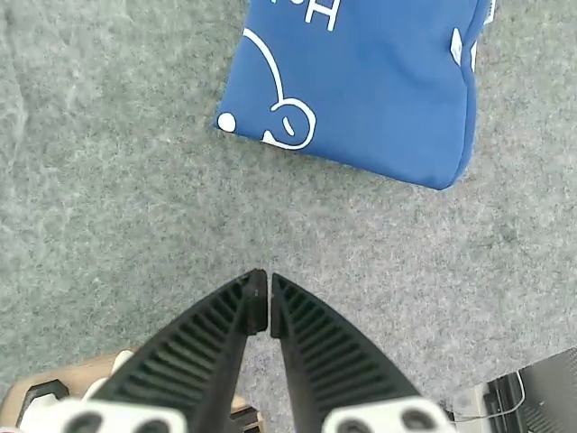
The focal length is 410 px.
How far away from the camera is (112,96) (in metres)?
0.225

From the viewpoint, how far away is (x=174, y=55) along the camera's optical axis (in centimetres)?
23.5

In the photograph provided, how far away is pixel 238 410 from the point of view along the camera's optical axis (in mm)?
249

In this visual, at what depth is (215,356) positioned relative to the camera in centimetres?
9.5

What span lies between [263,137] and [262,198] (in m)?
0.043

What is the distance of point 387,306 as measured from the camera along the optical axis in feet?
0.910

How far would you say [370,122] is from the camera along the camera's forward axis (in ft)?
0.746

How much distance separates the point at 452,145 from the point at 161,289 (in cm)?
18.6

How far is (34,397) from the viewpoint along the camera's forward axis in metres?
0.214

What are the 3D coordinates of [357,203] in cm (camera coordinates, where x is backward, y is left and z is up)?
(-27.0, -4.0, 0.9)

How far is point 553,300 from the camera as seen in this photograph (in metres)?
0.319

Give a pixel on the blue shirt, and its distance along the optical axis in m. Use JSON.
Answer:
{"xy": [361, 80], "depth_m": 0.226}

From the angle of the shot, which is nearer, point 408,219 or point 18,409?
point 18,409

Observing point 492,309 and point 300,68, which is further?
point 492,309

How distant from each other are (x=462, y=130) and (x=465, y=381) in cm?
18.1

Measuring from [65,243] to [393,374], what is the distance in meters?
0.196

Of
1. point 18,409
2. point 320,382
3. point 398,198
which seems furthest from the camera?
point 398,198

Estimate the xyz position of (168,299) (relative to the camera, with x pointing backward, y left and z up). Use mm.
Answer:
(-234, 74, -47)
